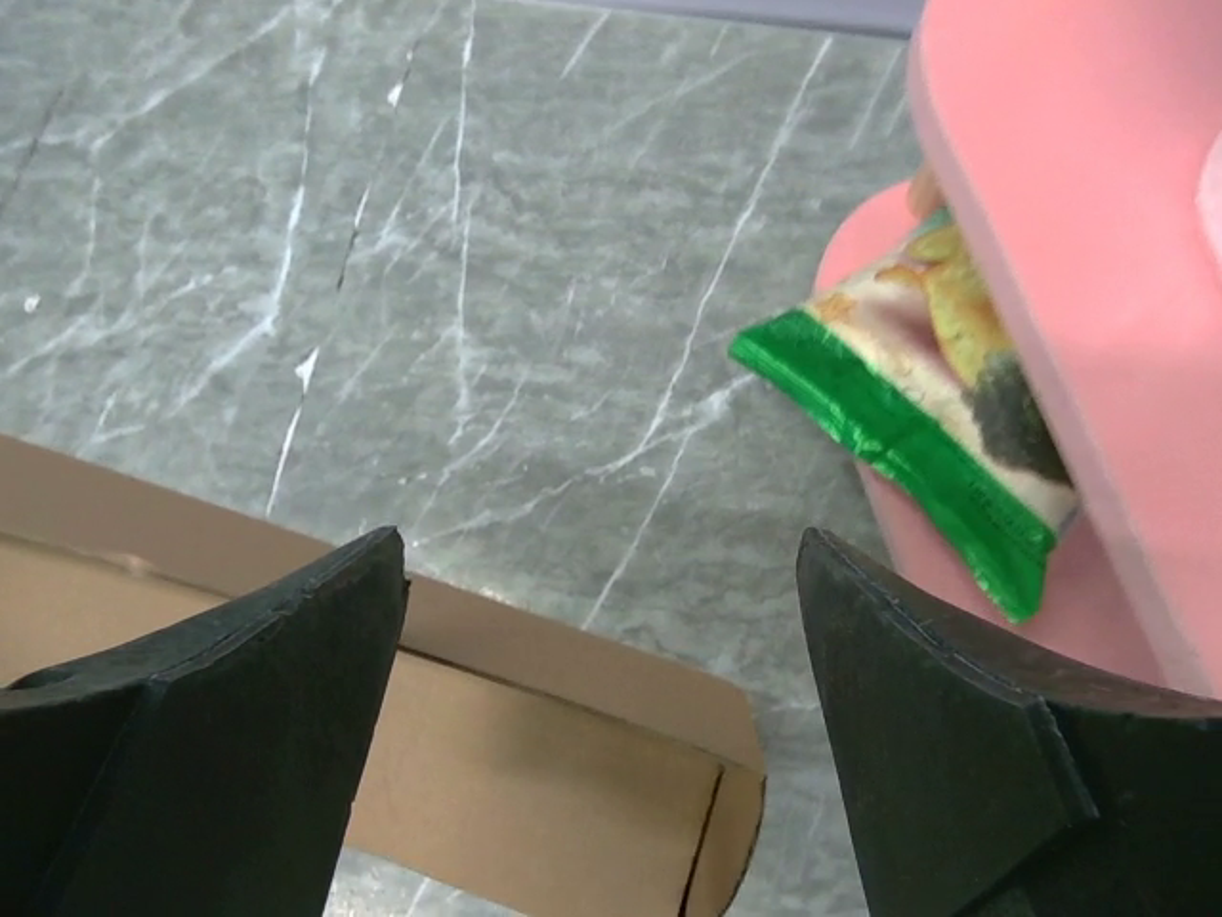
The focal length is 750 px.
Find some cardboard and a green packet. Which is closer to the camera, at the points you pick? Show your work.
Cardboard: at (558, 772), depth ~ 18.7 cm
Green packet: at (898, 358), depth ~ 32.7 cm
Depths: 18.7 < 32.7
Answer: cardboard
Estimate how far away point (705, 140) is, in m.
0.471
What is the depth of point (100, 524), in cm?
20.8
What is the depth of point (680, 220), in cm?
45.3
